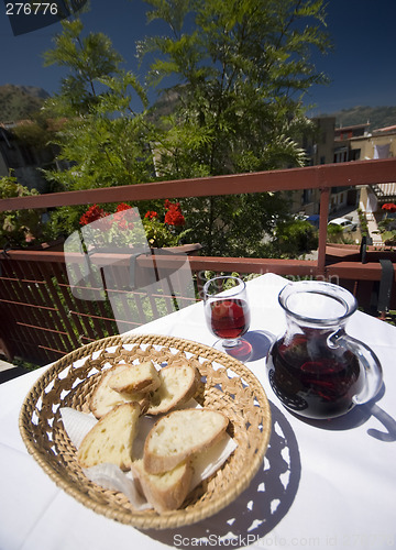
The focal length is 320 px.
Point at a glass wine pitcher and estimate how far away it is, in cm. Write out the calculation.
Location: (320, 353)
Opposite edges: (307, 281), (332, 416)
Apparent span = sqrt((332 - 307)^2 + (416 - 281)^2) = 137 px
Real span: about 14.2 cm
Distance = focal length * real span / apparent span = 320 * 14.2 / 137 = 33.2 cm
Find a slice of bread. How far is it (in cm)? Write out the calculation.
Location: (182, 437)
Opposite edges: (143, 459), (222, 414)
Apparent span = sqrt((222 - 143)^2 + (459 - 414)^2) = 91 px
Real span: about 8.6 cm
Distance = focal length * real span / apparent span = 320 * 8.6 / 91 = 30.2 cm
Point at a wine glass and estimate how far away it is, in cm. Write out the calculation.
Location: (228, 315)
Opposite edges: (220, 276), (239, 359)
Apparent span = sqrt((239 - 220)^2 + (359 - 276)^2) = 85 px
Real span: about 12.1 cm
Distance = focal length * real span / apparent span = 320 * 12.1 / 85 = 45.6 cm
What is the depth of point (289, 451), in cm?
32.2
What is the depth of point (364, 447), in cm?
31.8
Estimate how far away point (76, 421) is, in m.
0.35
